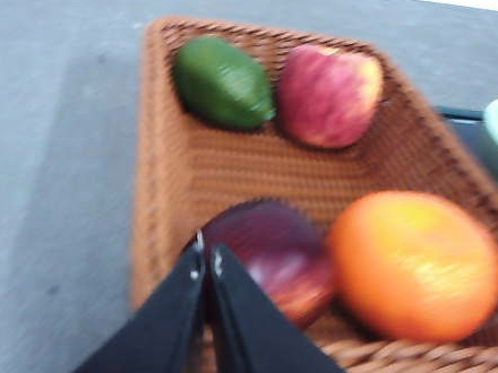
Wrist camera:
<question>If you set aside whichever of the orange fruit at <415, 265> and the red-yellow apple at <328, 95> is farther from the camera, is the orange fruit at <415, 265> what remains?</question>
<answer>yes</answer>
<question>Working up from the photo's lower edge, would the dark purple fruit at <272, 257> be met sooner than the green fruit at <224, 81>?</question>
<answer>yes</answer>
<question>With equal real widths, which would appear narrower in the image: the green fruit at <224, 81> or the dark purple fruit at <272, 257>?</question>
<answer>the green fruit</answer>
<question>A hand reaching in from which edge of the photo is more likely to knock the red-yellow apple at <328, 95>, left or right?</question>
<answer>right</answer>
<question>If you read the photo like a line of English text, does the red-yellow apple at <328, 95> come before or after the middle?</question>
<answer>after</answer>
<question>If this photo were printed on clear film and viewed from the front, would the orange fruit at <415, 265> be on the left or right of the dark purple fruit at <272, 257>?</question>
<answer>right</answer>
